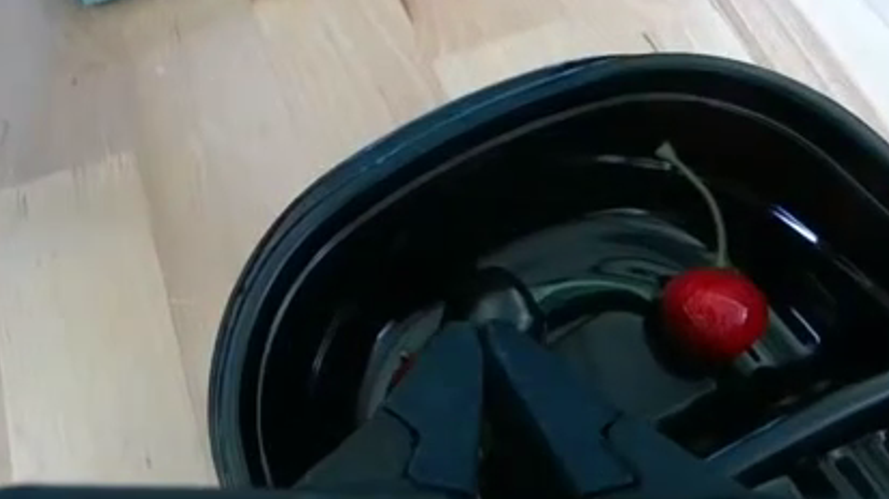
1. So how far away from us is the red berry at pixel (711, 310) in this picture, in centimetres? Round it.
about 17 centimetres
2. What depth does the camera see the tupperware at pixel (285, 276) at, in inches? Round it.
about 6 inches
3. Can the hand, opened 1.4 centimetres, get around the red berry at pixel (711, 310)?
no
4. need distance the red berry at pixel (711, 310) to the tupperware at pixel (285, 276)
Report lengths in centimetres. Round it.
about 10 centimetres
